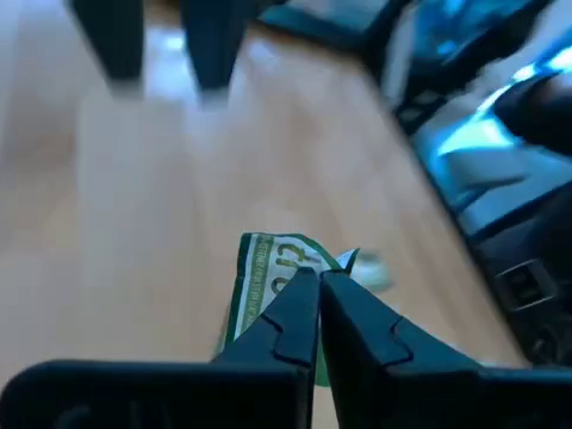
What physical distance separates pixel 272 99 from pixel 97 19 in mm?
367

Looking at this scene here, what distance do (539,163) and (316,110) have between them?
665 millimetres

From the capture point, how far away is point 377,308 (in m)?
0.078

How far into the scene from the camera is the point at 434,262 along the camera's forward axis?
429 mm

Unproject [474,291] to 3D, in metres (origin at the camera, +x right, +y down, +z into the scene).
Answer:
(0.209, 0.085, 0.434)

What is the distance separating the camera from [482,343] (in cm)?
39.0

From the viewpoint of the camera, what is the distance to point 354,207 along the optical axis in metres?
0.419

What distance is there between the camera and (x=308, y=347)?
0.203ft

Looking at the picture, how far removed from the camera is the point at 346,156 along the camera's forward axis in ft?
1.543

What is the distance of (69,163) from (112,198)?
4.2 cm

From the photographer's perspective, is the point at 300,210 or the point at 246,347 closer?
the point at 246,347

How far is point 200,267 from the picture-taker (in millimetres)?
286

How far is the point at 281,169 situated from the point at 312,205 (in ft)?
0.161

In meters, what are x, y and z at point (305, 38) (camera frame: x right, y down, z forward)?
(0.030, -0.274, 0.604)

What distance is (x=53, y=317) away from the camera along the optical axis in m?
0.217

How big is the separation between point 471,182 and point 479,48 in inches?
10.41

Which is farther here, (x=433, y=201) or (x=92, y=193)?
(x=433, y=201)

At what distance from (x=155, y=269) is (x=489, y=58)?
2.418 feet

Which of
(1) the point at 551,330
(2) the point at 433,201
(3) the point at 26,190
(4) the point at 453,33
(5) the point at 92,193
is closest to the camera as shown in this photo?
(3) the point at 26,190

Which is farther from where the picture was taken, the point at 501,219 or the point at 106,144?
the point at 501,219

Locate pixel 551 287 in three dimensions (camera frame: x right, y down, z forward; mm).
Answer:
(278, 77, 413)

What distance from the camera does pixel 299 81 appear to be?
1.721 feet

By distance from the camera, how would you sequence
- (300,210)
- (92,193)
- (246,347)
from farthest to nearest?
(300,210), (92,193), (246,347)
